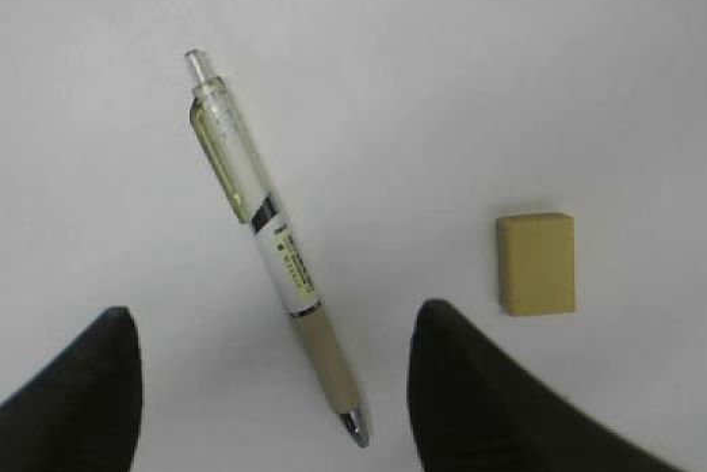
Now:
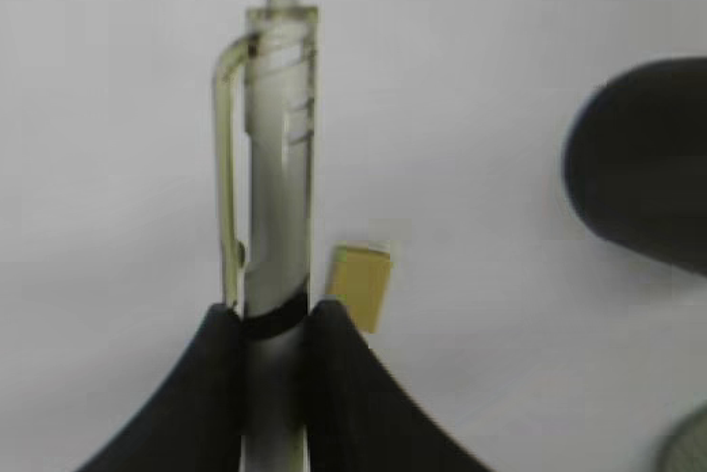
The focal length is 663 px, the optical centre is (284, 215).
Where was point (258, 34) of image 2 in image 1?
moved
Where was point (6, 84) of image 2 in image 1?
[99, 124]
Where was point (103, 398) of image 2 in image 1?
[281, 449]
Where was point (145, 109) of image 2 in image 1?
[256, 112]
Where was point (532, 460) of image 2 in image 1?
out of view
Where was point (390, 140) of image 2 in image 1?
[559, 76]
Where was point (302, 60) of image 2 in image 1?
moved
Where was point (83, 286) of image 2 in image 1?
[231, 330]
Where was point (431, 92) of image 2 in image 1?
[600, 3]
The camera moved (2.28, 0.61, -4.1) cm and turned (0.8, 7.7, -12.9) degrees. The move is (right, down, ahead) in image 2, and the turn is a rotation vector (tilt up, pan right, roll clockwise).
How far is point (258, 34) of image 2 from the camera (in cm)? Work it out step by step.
Match in image 1: it moved, so can't triangulate
Depth ~ 9.4 cm
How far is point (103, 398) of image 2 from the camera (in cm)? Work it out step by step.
Match in image 1: (281, 449)
Lens distortion: small
Without the rotation = (281, 449) rotated by (-0.8, -7.7, 12.9) degrees = (137, 446)
Disparity in y = 446 - 398 = 48 px
Pixels from centre = 446 - 215 = 231 px
Depth = (focal length * move down - pixels from centre * move ahead) / disparity = (663 * 0.61 - 231 * (-4.1)) / 48 = (404.43 - (-947.1)) / 48 = 1351.53 / 48 = 28.2 cm
